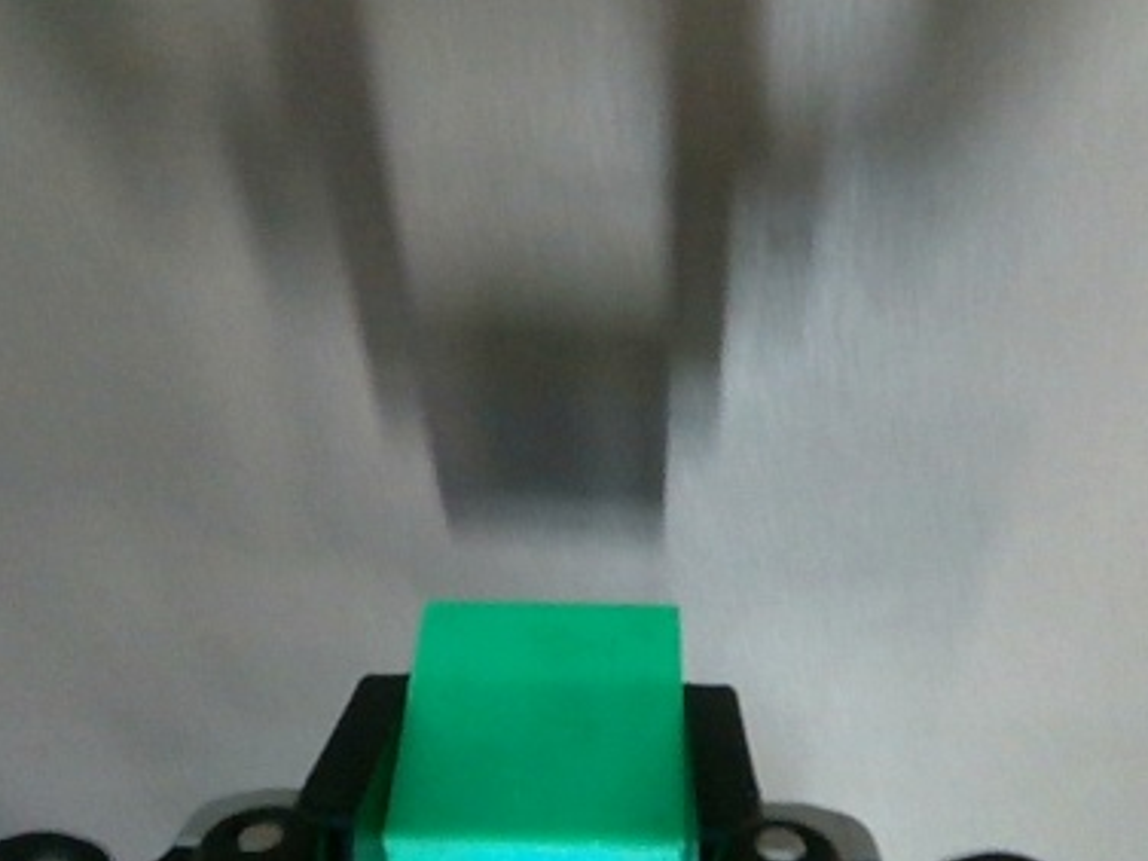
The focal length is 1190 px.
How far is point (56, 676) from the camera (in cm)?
22.8
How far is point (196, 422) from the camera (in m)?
0.18
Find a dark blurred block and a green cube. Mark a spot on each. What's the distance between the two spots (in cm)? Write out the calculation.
Dark blurred block: pixel (551, 416), depth ≈ 17.7 cm
Green cube: pixel (538, 783), depth ≈ 12.6 cm
Difference across the image ≈ 3.6 cm
Depth difference = 17.7 - 12.6 = 5.1 cm
Straight-line distance = √(difference across the image² + depth difference²) = √(3.6² + 5.1²) = 6.2 cm
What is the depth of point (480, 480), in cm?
18.6
